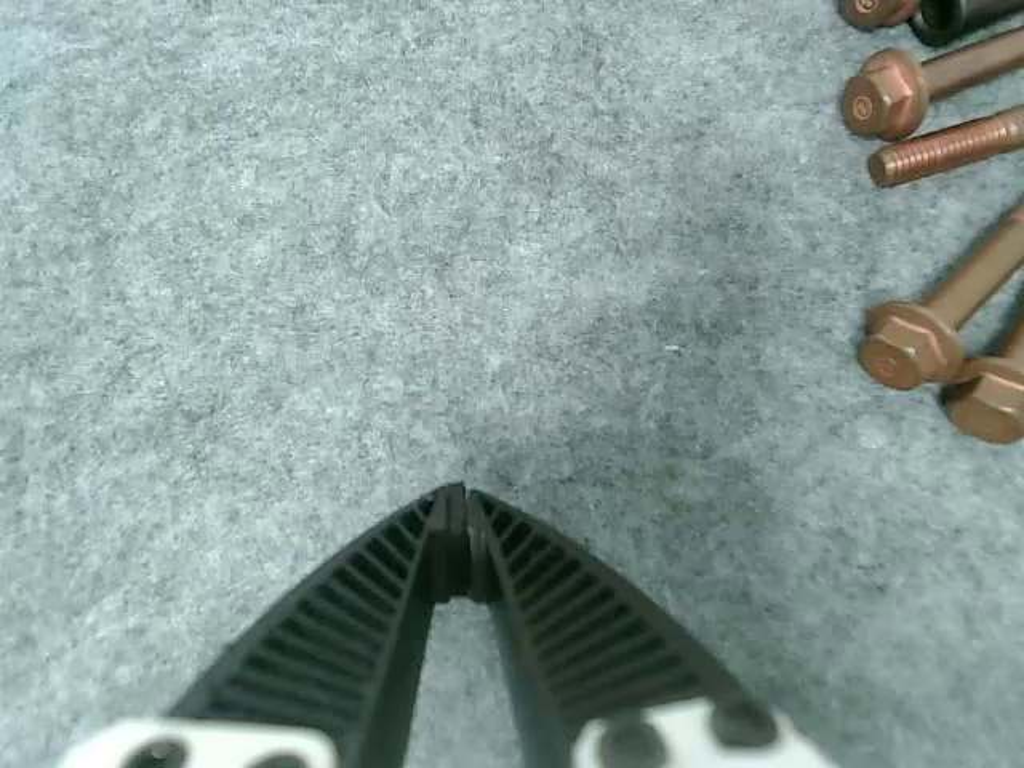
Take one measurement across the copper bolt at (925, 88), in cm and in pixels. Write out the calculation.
Real size ≈ 3.8 cm
Opposite edges: (842, 102), (994, 78)
Size in the image = √((994 − 842)² + (102 − 78)²) = 154 px
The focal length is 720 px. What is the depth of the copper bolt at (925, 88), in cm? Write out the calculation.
Depth = focal length × real size / size in the image = 720 × 3.8 / 154 = 17.8 cm
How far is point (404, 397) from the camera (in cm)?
16.5
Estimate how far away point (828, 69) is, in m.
0.184
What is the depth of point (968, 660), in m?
0.145
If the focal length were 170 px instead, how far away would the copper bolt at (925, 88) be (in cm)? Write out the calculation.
Depth = focal length × real size / size in the image = 170 × 3.8 / 154 = 4.2 cm
